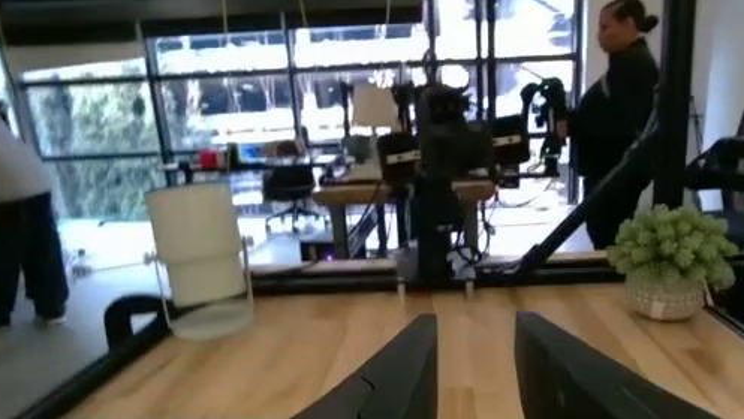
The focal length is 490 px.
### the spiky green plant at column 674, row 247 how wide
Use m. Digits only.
0.095

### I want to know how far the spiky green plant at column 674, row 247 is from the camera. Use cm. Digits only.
57.4

